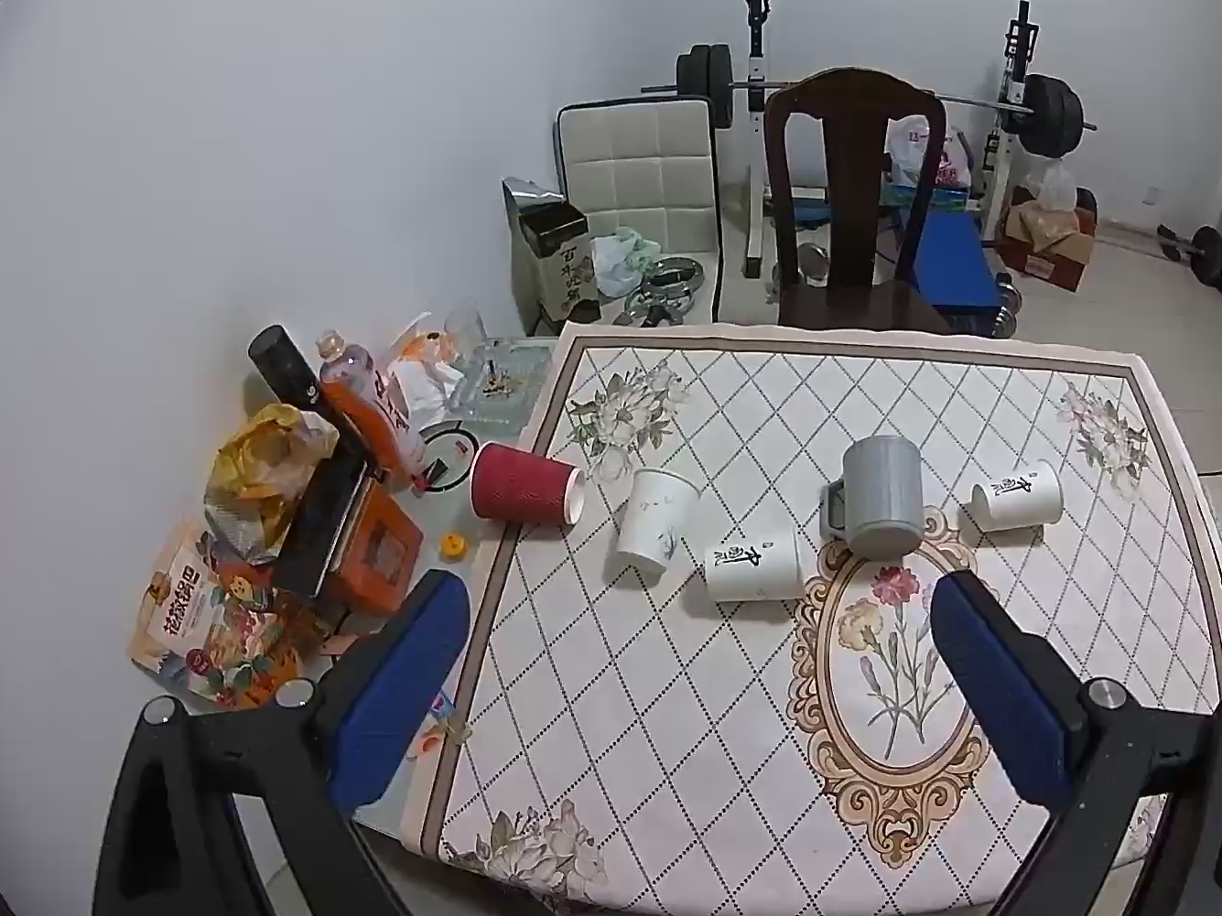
To guide a person at the camera from the red cup located at (x=511, y=484) to the grey cup located at (x=872, y=509), do I say go right or left?
Answer:
right
With only leftward moves allowed in the camera's view, which of the red cup located at (x=511, y=484) or the white paper cup located at (x=755, y=566) should be moved to close the gap between them?
Answer:
the white paper cup
